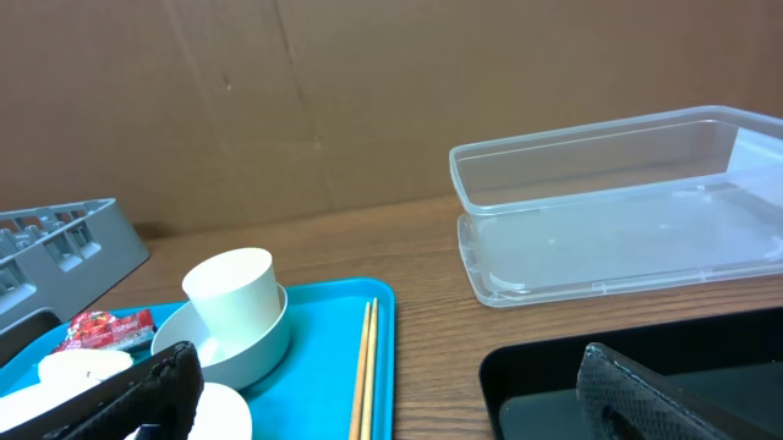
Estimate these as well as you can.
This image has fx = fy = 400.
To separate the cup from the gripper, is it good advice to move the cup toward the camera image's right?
no
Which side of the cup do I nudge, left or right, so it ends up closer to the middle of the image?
left
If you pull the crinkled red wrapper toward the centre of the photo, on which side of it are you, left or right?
right
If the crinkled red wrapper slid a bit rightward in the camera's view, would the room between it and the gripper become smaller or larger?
smaller
